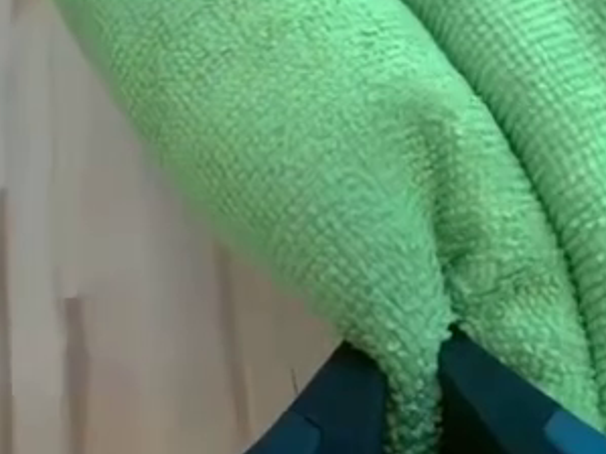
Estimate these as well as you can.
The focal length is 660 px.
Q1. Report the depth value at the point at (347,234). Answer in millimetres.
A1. 96mm

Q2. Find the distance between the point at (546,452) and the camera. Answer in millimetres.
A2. 63mm

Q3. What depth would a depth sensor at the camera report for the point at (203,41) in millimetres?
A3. 122mm

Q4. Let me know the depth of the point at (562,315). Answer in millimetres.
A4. 97mm

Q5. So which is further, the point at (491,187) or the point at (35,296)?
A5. the point at (35,296)

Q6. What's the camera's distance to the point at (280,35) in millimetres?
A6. 119mm

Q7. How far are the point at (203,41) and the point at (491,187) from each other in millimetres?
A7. 58mm

